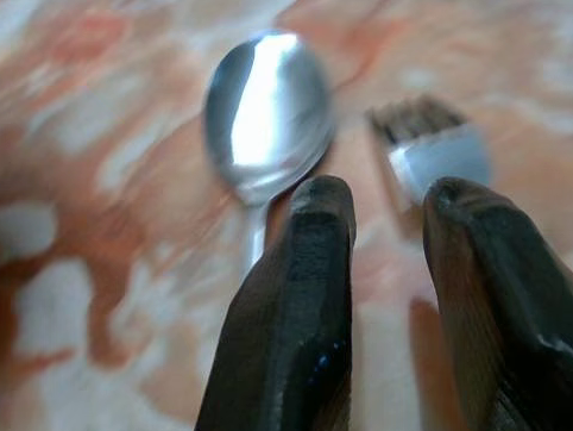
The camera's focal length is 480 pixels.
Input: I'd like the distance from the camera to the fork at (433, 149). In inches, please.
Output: 5.1 inches
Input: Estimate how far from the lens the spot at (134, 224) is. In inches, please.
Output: 5.7 inches
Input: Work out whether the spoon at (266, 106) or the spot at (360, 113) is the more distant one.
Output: the spot at (360, 113)
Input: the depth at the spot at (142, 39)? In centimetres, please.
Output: 20.6 centimetres
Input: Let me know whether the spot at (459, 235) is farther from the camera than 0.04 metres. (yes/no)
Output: yes
